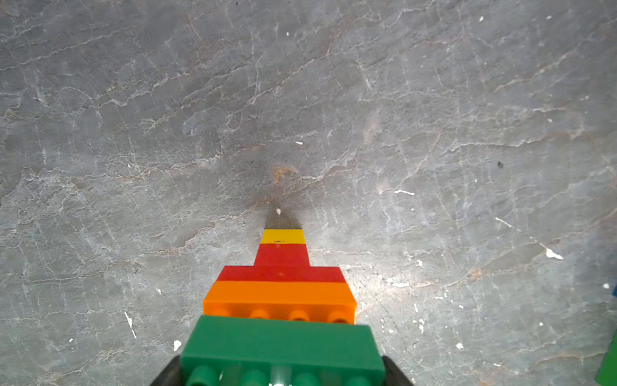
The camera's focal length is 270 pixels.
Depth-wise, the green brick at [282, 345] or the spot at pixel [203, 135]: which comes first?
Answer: The green brick at [282, 345]
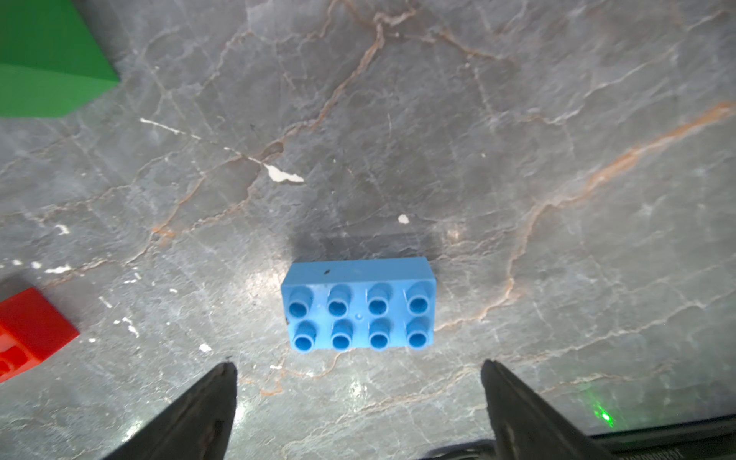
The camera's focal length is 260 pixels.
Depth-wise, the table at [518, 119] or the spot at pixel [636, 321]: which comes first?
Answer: The table at [518, 119]
